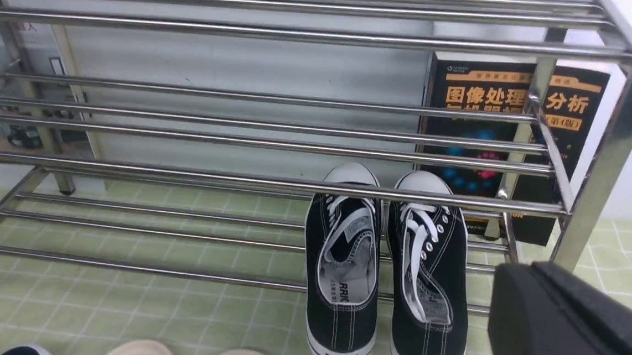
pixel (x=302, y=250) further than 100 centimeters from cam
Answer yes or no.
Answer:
No
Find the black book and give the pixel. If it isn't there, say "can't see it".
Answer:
(x=461, y=129)
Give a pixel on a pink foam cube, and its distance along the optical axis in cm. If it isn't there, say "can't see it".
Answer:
can't see it
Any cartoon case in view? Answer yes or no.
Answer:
No
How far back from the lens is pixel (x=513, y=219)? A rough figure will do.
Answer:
About 71 centimeters
